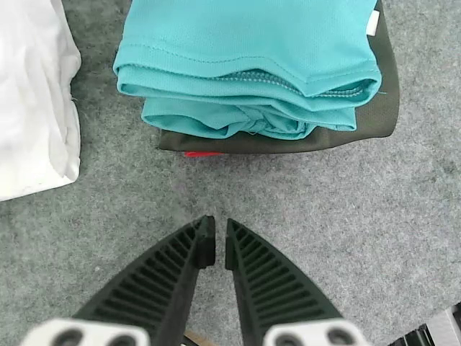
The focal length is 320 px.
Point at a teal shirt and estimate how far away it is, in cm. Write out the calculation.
Pixel: (277, 68)
Endpoints: (114, 69), (378, 69)
Apparent span = 378 - 114 = 264 px
Actual span ~ 14.3 cm
Distance = focal length * actual span / apparent span = 320 * 14.3 / 264 = 17.3 cm
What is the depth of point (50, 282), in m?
0.203
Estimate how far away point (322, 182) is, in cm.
24.9
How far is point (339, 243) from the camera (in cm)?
24.7
